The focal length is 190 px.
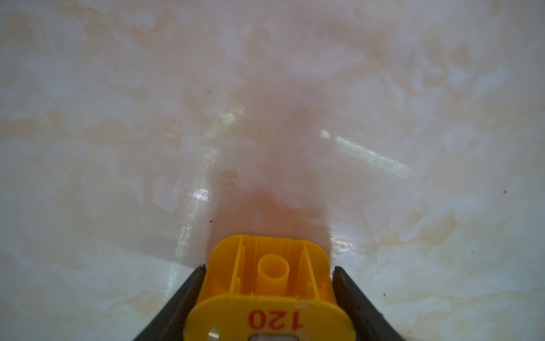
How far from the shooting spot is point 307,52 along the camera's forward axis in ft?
0.231

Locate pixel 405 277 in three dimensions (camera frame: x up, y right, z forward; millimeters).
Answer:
(-56, 74, 103)

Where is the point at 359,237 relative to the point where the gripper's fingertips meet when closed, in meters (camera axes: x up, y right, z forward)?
(0.018, 0.046, 0.001)

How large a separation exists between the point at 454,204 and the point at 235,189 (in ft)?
0.340

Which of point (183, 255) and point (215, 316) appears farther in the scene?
point (183, 255)

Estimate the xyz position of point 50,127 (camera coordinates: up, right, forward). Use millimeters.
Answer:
(15, -89, 78)

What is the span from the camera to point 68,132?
0.078 meters

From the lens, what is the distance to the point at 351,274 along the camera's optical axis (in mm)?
102

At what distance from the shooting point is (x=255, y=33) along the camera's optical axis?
0.225 feet

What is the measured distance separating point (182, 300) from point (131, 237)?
4.5 centimetres

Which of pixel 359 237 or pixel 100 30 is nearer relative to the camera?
pixel 100 30

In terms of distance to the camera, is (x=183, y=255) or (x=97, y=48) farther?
(x=183, y=255)

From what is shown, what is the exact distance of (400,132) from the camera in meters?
0.080

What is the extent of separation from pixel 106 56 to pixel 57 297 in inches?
4.91

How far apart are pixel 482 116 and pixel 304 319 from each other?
0.102m

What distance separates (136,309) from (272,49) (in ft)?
0.473

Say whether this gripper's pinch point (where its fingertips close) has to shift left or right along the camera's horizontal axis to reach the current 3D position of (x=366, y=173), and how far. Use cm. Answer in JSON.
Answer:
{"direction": "right", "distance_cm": 4.4}

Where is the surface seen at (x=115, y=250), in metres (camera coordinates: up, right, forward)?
(-0.040, -0.077, 0.096)

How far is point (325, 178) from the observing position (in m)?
0.086

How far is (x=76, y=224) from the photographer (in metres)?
0.091

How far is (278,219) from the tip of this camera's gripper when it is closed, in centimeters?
2.8

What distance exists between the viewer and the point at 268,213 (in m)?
0.091

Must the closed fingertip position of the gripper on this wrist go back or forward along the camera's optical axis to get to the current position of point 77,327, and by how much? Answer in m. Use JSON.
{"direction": "forward", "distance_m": 0.018}

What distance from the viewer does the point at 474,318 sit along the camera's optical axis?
11.3cm

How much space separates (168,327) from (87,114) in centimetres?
8.0
